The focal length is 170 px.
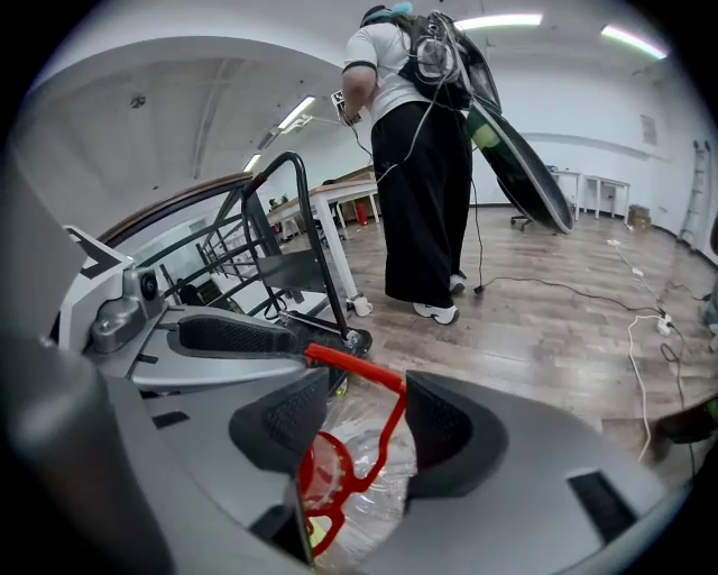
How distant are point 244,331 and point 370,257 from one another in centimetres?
181.3

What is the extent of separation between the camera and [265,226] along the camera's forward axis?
903 millimetres

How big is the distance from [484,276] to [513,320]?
0.442m

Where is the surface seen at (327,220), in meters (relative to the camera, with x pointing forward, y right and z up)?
(0.880, -0.197, 0.373)

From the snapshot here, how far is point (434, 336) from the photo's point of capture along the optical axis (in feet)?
2.423

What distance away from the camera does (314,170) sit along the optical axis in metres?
4.534

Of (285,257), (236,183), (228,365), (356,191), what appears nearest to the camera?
(228,365)

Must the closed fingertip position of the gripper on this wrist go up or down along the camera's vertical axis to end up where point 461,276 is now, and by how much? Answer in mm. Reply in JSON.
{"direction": "up", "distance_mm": 124}

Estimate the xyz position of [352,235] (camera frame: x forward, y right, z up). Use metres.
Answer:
(3.355, -0.204, 1.088)

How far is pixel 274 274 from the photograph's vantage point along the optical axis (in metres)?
0.656

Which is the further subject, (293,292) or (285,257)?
(293,292)

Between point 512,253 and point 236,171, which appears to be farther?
point 236,171

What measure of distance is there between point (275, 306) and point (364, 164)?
4430 mm

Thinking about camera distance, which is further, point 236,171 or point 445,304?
point 236,171

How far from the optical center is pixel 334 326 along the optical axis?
69.3 centimetres

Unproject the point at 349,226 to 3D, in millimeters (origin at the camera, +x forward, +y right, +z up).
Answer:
(4470, -367, 1710)

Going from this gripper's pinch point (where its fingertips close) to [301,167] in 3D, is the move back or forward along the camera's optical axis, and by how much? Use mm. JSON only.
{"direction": "forward", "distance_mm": 267}

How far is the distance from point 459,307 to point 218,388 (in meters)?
0.989

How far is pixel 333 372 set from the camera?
1.691 ft

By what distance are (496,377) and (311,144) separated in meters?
6.181

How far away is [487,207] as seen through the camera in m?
2.893

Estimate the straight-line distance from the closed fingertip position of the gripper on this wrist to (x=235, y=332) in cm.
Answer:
10.1

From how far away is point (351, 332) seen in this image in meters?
0.592

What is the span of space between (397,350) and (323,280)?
479mm

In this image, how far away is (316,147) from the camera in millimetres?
4029

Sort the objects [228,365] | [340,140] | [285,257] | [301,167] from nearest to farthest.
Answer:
[228,365], [301,167], [285,257], [340,140]

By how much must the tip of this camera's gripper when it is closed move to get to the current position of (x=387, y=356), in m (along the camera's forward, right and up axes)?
(0.614, 0.118, -0.252)
